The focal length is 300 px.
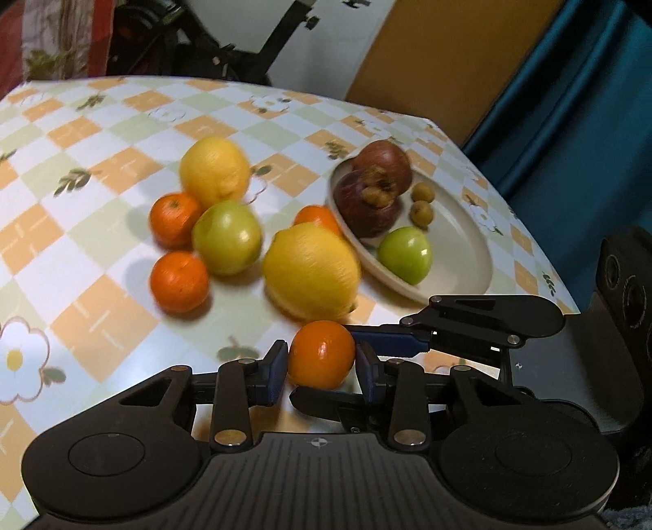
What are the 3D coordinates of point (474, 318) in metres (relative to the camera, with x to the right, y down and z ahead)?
(0.089, 0.025, 0.157)

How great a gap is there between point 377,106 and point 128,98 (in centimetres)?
53.6

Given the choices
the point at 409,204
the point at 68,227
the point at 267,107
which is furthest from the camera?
the point at 267,107

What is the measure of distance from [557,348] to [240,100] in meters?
0.43

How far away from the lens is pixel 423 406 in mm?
72

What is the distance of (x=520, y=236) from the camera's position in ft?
1.43

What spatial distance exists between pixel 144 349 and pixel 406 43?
69.6cm

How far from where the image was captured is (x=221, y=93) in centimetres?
35.6

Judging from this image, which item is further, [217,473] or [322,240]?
[322,240]

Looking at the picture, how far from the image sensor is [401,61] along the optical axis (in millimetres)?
527

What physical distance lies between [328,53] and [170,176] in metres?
1.12

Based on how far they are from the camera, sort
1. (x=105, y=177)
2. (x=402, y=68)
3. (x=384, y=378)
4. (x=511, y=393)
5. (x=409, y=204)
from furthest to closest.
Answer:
(x=402, y=68)
(x=409, y=204)
(x=105, y=177)
(x=384, y=378)
(x=511, y=393)

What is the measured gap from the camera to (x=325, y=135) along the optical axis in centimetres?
37.2

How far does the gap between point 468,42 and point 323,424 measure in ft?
2.39

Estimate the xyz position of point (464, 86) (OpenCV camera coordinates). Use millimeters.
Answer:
(329, -428, 538)

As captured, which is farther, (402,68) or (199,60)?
(199,60)

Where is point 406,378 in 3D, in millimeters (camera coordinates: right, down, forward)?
(29, 34, 93)

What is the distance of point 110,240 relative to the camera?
0.18 m

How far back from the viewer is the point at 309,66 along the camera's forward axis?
1041 mm

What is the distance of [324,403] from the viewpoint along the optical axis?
0.399ft

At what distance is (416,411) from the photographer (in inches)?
2.75

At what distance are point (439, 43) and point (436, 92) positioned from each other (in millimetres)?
123

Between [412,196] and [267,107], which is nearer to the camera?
[412,196]
